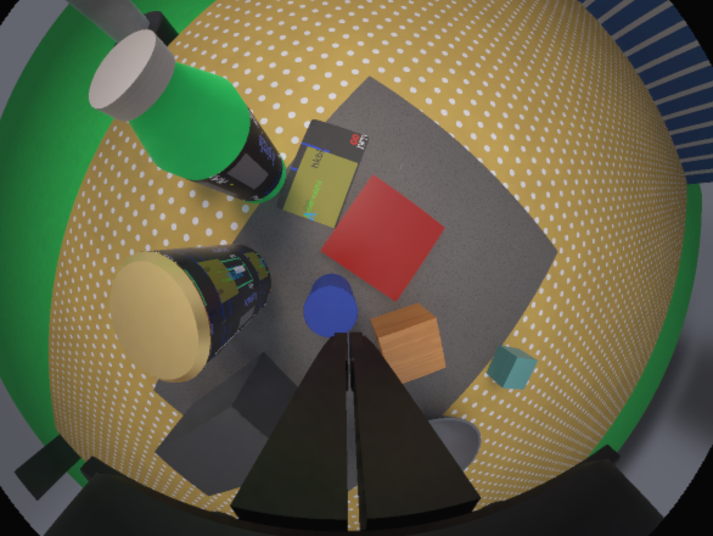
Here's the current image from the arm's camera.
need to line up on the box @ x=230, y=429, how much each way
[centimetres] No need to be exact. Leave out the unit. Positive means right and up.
(-8, -8)
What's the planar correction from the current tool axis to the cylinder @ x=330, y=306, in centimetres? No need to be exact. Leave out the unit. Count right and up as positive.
(-1, +0)
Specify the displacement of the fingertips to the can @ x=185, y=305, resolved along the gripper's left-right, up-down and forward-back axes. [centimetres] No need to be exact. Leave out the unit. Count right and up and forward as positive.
(-7, +2, -2)
